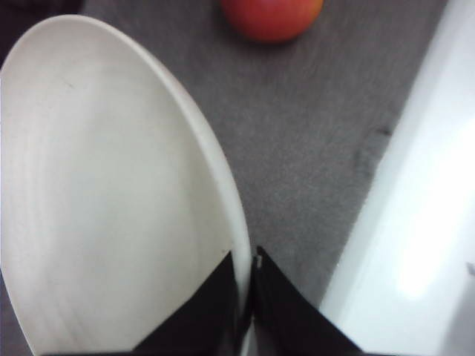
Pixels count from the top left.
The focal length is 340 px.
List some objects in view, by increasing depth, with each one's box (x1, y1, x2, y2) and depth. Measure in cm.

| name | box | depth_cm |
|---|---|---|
| red apple | [220, 0, 324, 42] | 23.9 |
| white sink | [321, 0, 475, 355] | 24.9 |

